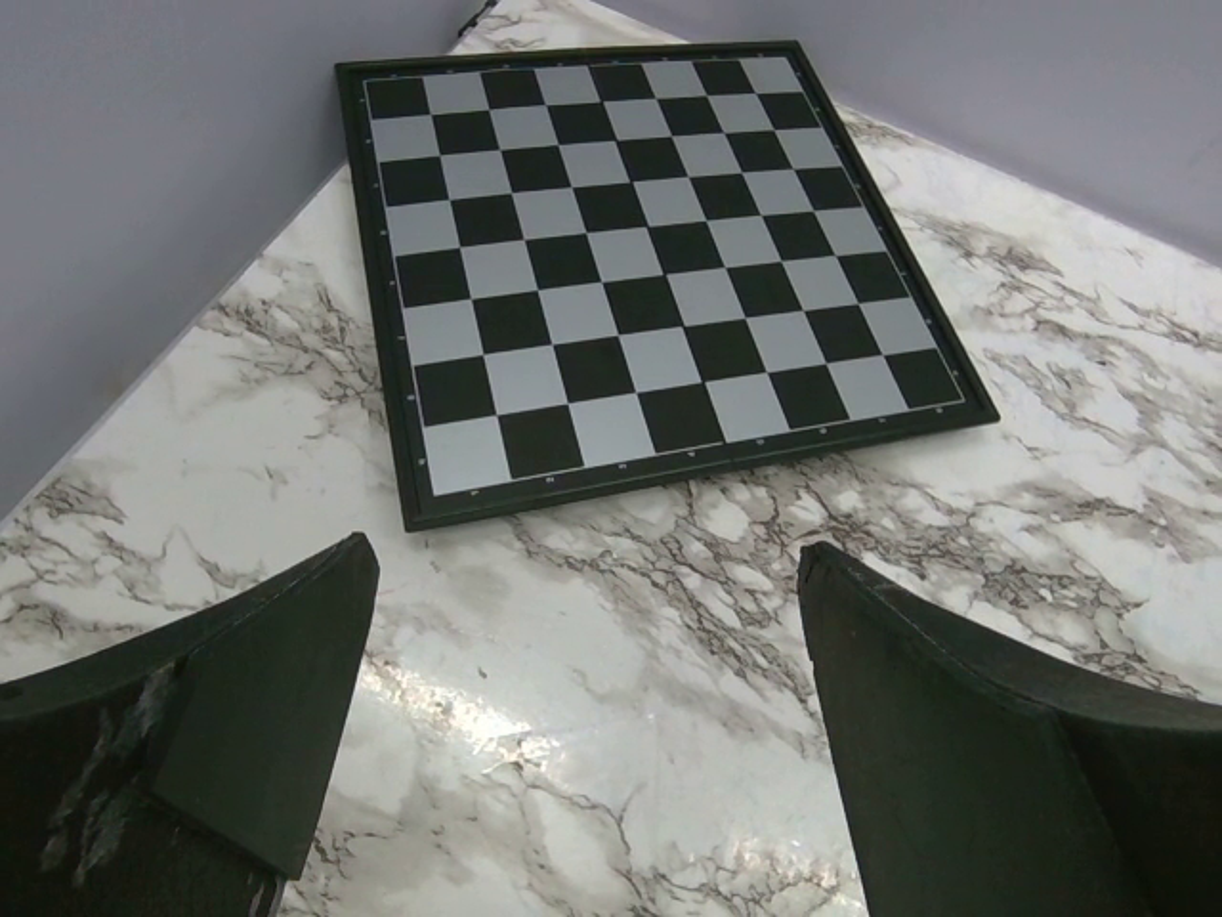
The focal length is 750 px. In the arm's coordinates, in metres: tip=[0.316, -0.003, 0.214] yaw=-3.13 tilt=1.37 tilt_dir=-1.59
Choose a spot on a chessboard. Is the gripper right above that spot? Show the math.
Chessboard: at (646, 277)
Going straight down, the gripper lands at: (529, 728)
Gap right in the image ≈ 0.051 m
Gap up in the image ≈ 0.234 m
Image right, in the arm's axes = (cos(yaw), sin(yaw)) = (cos(-3.13), sin(-3.13)) = (-1.000, -0.012)
Image up, in the arm's axes = (-sin(yaw), cos(yaw)) = (0.012, -1.000)
Move = gap right × image right + gap up × image up = 0.051 × (-1.000, -0.012) + 0.234 × (0.012, -1.000) = (-0.048, -0.235) m
New position = tip + move = (0.316, -0.003) + (-0.048, -0.235) = (0.268, -0.238) m
Length of the move = √((-0.048)² + (-0.235)²) = 0.240 m
Lined up (within 0.02 m)? 0.240 ≥ 0.02, so no
